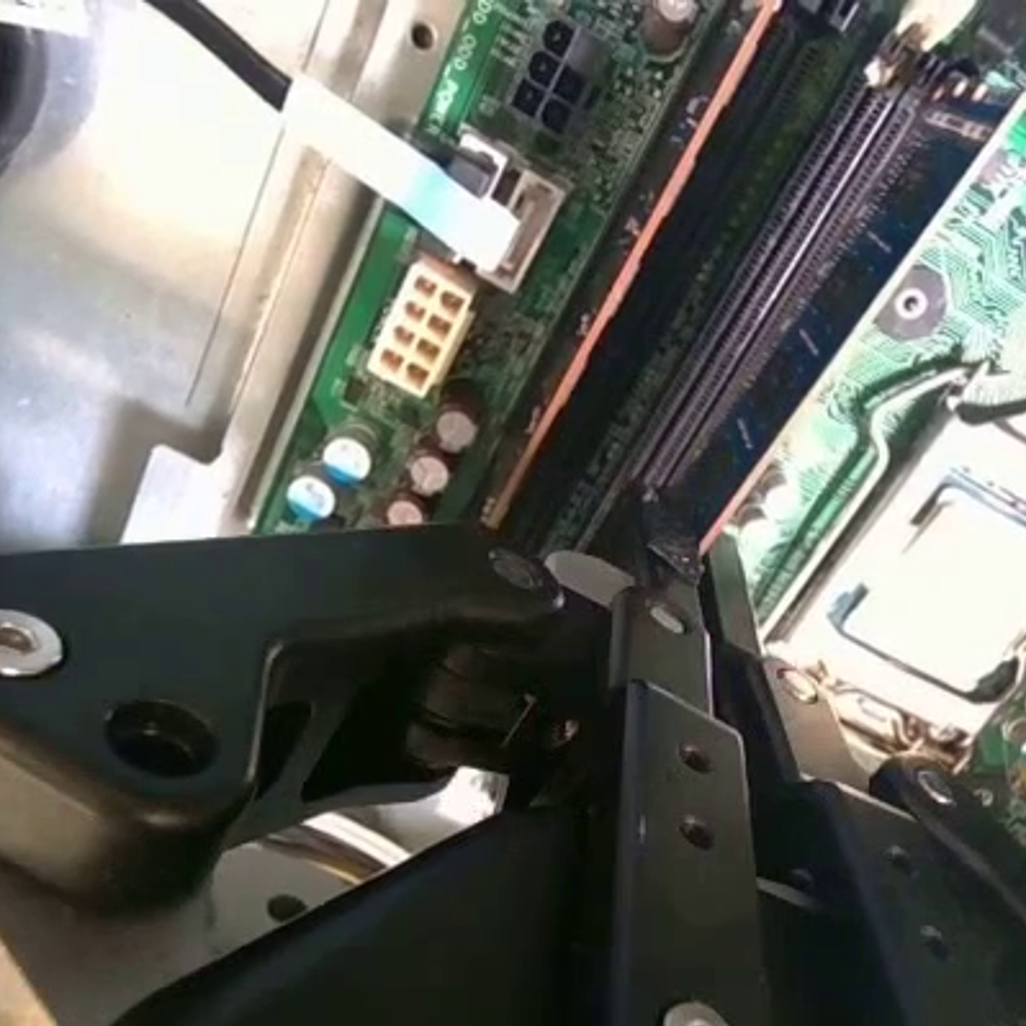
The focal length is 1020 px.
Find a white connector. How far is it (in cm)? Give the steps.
Pixel: (430, 320)
Edges: (396, 387), (452, 269)
Span in pixels = √((452 − 396)² + (387 − 269)²) = 131 px
True span ≈ 2.1 cm
Depth = focal length × true span ÷ span in pixels = 1020 × 2.1 ÷ 131 = 16.4 cm
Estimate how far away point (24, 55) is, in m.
0.15
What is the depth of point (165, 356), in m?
0.18
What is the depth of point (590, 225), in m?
0.16
